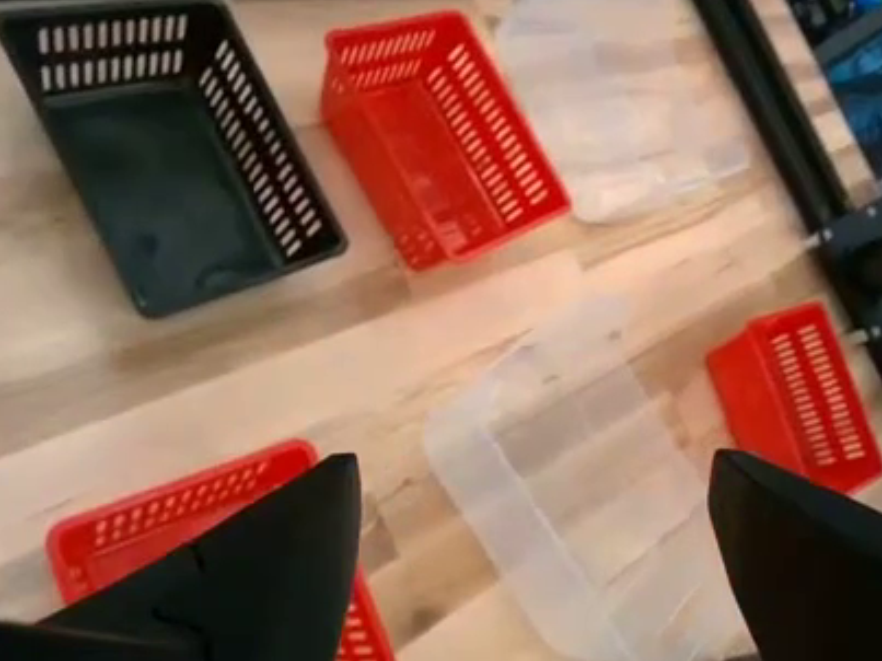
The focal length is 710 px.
Question: Looking at the picture, would you say the red basket at pixel (432, 134) is left or right of the black basket at pixel (145, 84)?
[A] left
[B] right
Answer: [B] right

Question: Does the black basket at pixel (145, 84) measure over 2 inches across?
[A] Yes
[B] No
Answer: [A] Yes

